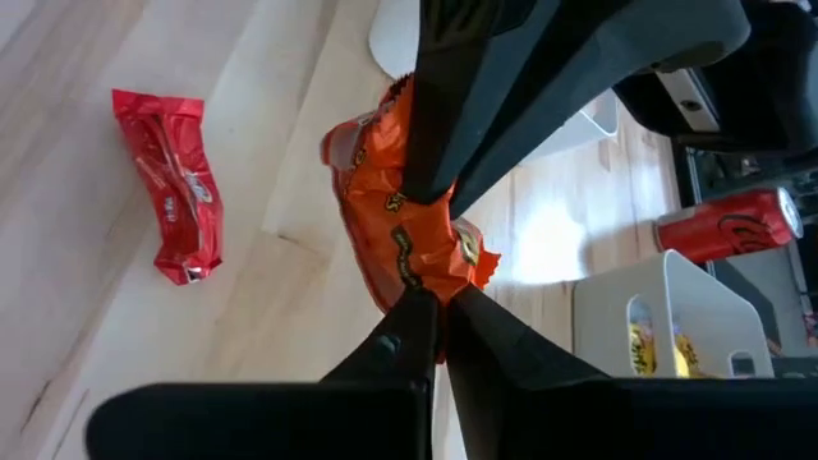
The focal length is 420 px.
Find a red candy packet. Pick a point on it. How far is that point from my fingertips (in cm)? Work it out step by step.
Where the fingertips would meet: at (448, 298), depth ~ 10.9 cm
Red candy packet: at (160, 120), depth ~ 18.5 cm
Ahead = object depth - fingertip depth = 18.5 - 10.9 = 7.6 cm
Right of the fingertips ~ -12.1 cm
Down from the fingertips ~ -6.6 cm
Straight-line distance = sqrt(ahead**2 + right**2 + down**2) = sqrt(7.6**2 + (-12.1)**2 + (-6.6)**2) = 15.7 cm
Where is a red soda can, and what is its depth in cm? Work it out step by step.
Pixel: (748, 222)
Opposite edges: (722, 198), (734, 255)
Span in pixels = sqrt((734 - 722)**2 + (255 - 198)**2) = 58 px
Actual span ~ 6.2 cm
Distance = focal length * actual span / span in pixels = 420 * 6.2 / 58 = 44.9 cm
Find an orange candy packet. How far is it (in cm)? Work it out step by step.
Pixel: (418, 249)
Opposite edges: (358, 118), (448, 301)
Span in pixels = sqrt((448 - 358)**2 + (301 - 118)**2) = 204 px
Actual span ~ 4.9 cm
Distance = focal length * actual span / span in pixels = 420 * 4.9 / 204 = 10.1 cm
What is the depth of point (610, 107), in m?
0.334
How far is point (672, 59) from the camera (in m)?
0.100
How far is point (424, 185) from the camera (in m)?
0.090
